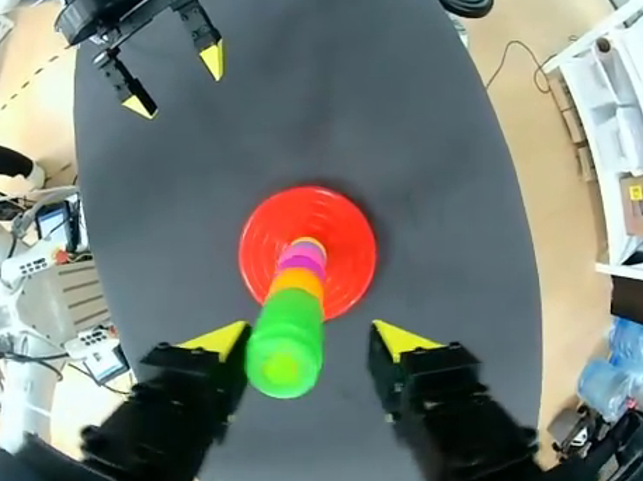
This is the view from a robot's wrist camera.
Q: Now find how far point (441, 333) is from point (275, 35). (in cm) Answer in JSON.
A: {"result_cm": 49.0}
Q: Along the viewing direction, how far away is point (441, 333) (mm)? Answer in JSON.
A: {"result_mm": 378}
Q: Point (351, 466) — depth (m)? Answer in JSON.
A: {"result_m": 0.391}
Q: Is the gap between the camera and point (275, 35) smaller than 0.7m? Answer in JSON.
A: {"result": true}
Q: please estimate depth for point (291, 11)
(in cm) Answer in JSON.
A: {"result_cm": 35.1}
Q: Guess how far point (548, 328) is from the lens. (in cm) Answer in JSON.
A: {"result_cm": 109.8}
